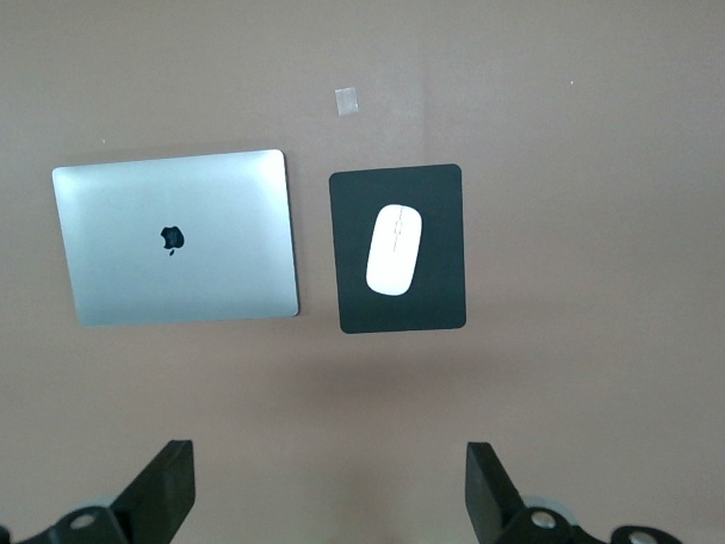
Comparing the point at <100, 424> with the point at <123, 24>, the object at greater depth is the point at <100, 424>.
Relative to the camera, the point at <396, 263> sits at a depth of 58.7 centimeters.
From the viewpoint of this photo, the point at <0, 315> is 63.5 centimeters away.
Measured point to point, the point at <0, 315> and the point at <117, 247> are 21.1 centimeters apart.
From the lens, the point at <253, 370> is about 62.3 centimeters away.
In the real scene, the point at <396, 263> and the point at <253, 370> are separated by 24.2 centimeters, point to point.
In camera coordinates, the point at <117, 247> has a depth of 59.7 centimeters.
